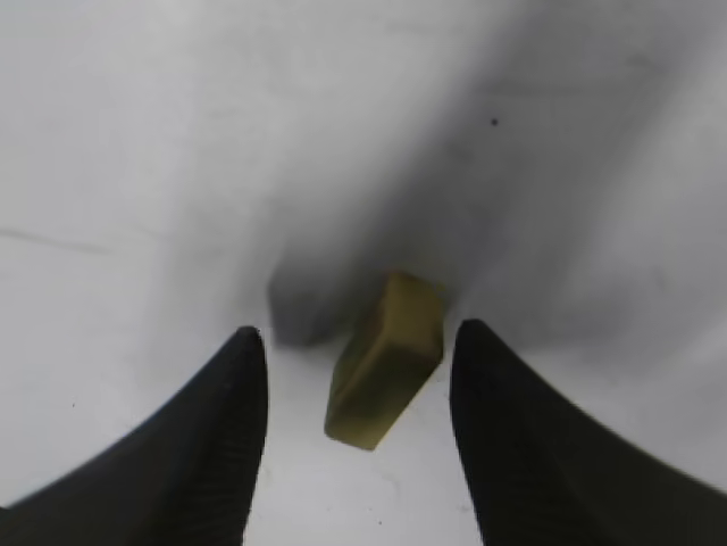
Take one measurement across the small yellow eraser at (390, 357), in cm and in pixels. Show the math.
Physical span ≈ 3.9 cm
Edges: (342, 441), (433, 285)
Span in the image = sqrt((433 - 342)^2 + (441 - 285)^2) = 181 px
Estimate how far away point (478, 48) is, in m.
0.093
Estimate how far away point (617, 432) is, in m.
0.144
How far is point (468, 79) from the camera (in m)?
0.096
